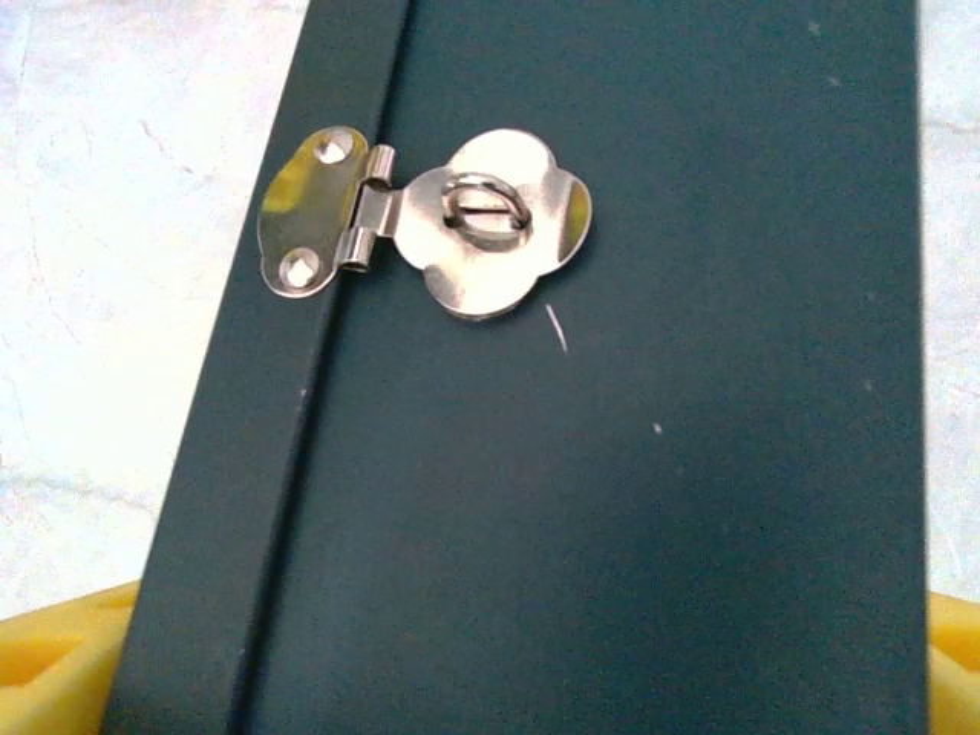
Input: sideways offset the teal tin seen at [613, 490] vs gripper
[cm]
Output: About 1.3 centimetres right, I think.
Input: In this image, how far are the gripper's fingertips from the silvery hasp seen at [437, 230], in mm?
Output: Roughly 56 millimetres.
